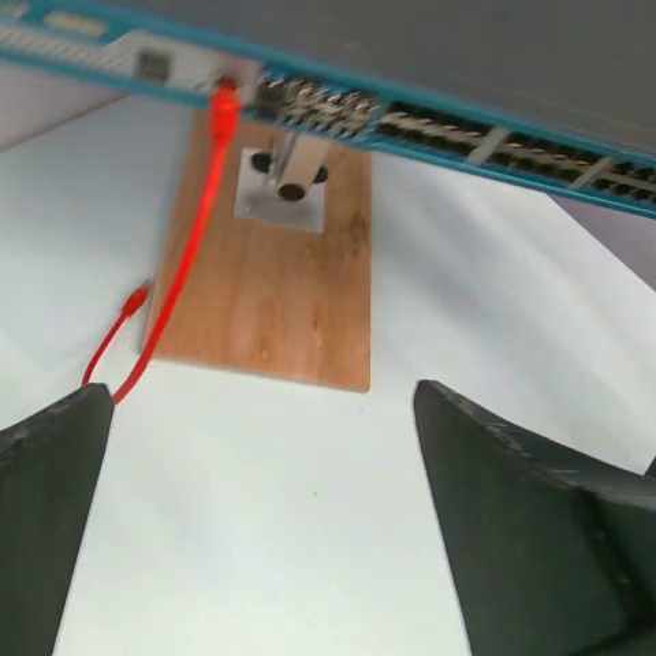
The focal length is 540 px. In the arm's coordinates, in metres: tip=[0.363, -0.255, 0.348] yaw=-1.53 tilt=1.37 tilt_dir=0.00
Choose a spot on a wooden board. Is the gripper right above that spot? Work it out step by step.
Wooden board: pixel (276, 304)
Going straight down, the gripper lands at: (190, 540)
Error right in the image ≈ 0.072 m
Error up in the image ≈ 0.222 m
Image right, in the arm's axes = (cos(yaw), sin(yaw)) = (cos(-1.53), sin(-1.53)) = (0.041, -0.999)
Image up, in the arm's axes = (-sin(yaw), cos(yaw)) = (0.999, 0.041)
Move = error right · image right + error up · image up = 0.072 · (0.041, -0.999) + 0.222 · (0.999, 0.041) = (0.225, -0.063) m
New position = tip + move = (0.363, -0.255) + (0.225, -0.063) = (0.588, -0.318) m
Distance to move = √(0.225² + (-0.063)²) = 0.234 m
Lined up (within 0.02 m)? 0.234 ≥ 0.02, so no
